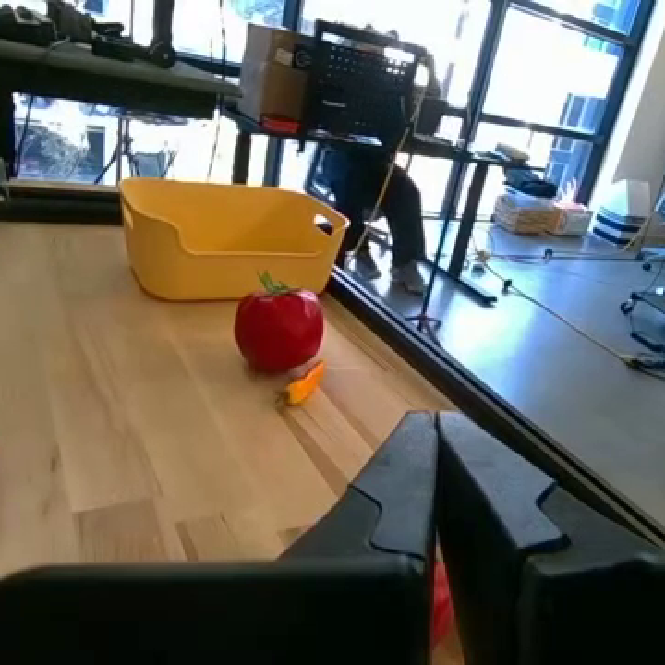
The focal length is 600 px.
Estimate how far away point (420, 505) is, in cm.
6.9
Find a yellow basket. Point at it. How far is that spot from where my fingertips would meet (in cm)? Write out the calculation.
Where the fingertips would meet: pixel (444, 436), depth: about 10.9 cm
Yellow basket: pixel (213, 233), depth: about 64.7 cm
Ahead = object depth - fingertip depth = 64.7 - 10.9 = 53.8 cm
Right of the fingertips: about -19.8 cm
Down from the fingertips: about -12.8 cm
Distance = sqrt(ahead^2 + right^2 + down^2) = sqrt(53.8^2 + (-19.8)^2 + (-12.8)^2) = 58.7 cm
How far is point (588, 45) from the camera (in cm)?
472.0
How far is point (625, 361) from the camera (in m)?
3.013
